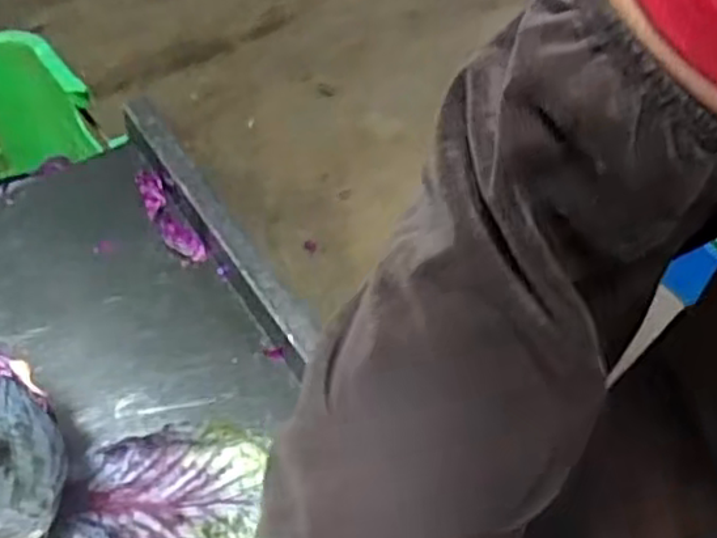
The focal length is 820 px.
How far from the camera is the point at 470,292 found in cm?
28.0

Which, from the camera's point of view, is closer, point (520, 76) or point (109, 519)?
point (520, 76)

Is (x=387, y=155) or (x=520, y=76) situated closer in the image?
(x=520, y=76)

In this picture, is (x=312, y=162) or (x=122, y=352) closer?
(x=122, y=352)

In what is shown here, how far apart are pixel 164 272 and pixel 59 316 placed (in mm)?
86

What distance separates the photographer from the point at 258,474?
0.507m

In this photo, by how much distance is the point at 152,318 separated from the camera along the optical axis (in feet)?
2.015

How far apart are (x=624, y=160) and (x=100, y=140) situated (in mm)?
899

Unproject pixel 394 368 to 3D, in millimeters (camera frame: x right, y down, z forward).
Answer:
(12, 35, 283)

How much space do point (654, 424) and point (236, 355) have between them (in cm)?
32.7

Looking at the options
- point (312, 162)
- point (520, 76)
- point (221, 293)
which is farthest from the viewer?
point (312, 162)

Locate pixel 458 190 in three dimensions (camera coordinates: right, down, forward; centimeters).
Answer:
(3.3, -2.6, 28.0)

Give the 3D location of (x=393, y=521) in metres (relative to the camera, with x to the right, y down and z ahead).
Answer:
(0.012, 0.088, 0.278)

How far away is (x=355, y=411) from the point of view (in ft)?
0.928

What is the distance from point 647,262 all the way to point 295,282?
4.701ft

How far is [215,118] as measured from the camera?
1902mm

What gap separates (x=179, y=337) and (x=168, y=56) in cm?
145.9

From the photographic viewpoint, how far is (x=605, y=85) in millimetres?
244

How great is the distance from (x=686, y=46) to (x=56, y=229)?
54.8 centimetres

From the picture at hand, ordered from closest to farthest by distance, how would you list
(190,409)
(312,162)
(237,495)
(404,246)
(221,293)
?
(404,246) < (237,495) < (190,409) < (221,293) < (312,162)

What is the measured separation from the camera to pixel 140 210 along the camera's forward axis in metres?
0.671

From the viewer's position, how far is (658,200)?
0.249 m

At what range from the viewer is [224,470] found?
1.697 ft
